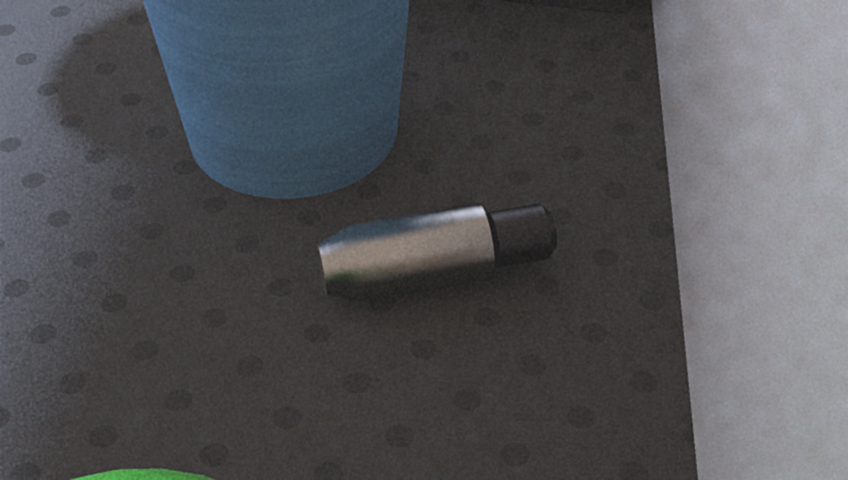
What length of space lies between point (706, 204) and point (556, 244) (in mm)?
37

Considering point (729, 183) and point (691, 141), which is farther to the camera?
point (691, 141)

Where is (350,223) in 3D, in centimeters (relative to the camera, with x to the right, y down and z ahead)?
(-1.6, -0.4, 26.9)

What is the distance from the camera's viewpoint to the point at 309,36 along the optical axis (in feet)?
0.793

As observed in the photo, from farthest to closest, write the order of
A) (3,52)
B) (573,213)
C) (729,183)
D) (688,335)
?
(3,52) > (573,213) > (688,335) > (729,183)

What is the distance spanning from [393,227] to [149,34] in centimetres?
11.0

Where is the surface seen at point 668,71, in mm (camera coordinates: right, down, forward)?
(56, -38, 287)

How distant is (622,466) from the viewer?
223mm

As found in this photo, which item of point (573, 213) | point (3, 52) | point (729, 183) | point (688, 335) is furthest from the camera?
point (3, 52)

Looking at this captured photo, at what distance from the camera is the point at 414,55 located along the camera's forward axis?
1.025 ft

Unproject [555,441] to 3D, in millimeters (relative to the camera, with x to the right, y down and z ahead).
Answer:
(24, 36, 227)

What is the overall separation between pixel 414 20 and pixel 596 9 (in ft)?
0.153

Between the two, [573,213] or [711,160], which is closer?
[711,160]

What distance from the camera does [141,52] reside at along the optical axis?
315 mm

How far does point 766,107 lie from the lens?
0.176 metres

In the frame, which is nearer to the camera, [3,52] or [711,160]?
[711,160]

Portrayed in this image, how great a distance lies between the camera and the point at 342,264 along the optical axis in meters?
0.243

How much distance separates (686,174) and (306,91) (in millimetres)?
78

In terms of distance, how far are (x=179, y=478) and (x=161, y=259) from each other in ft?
0.361

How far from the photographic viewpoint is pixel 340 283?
244 mm

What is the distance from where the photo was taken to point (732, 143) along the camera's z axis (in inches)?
7.94

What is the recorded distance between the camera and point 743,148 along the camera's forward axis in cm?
19.2

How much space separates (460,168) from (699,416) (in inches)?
3.37
